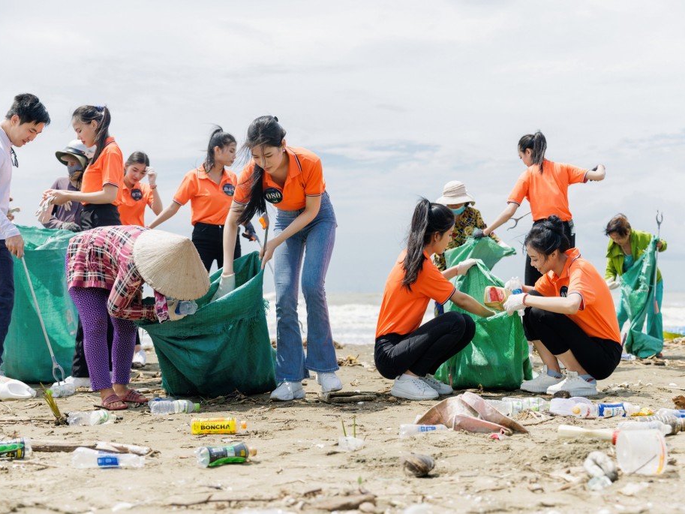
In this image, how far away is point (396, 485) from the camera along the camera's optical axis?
2746 millimetres

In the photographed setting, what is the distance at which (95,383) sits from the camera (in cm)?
468

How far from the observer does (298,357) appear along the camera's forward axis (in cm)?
498

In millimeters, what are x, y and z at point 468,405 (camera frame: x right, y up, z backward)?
(604, -712, -3741)

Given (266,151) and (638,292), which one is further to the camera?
(638,292)

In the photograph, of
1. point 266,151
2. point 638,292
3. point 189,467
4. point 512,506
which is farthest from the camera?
point 638,292

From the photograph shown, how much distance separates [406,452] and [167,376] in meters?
2.29

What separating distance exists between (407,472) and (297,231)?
228cm

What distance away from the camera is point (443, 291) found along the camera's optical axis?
16.1 feet

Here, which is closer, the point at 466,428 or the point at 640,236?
the point at 466,428

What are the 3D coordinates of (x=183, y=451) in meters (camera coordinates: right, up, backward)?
(-0.71, -0.87, -3.49)

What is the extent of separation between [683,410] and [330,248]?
226 cm

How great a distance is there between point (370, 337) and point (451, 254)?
265 inches

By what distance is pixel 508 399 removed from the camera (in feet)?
14.4

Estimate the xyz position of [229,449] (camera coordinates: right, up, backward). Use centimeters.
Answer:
(-45, -78, -316)

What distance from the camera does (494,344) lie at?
517 centimetres

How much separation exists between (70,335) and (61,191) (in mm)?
1067

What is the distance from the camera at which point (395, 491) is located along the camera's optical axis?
8.75ft

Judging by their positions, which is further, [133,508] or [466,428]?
[466,428]

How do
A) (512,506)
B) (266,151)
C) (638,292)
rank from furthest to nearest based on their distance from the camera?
(638,292)
(266,151)
(512,506)

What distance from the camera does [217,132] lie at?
665 cm

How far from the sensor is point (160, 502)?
8.55 ft

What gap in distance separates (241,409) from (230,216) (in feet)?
4.03
